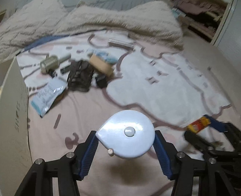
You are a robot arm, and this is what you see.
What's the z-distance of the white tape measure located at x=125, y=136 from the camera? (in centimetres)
about 10.1 centimetres

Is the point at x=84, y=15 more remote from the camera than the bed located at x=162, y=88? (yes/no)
yes

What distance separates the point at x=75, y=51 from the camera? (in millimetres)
about 351 millimetres

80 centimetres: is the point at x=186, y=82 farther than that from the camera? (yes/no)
no

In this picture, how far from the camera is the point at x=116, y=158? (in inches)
about 6.7 inches

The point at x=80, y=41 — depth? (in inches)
about 15.0 inches

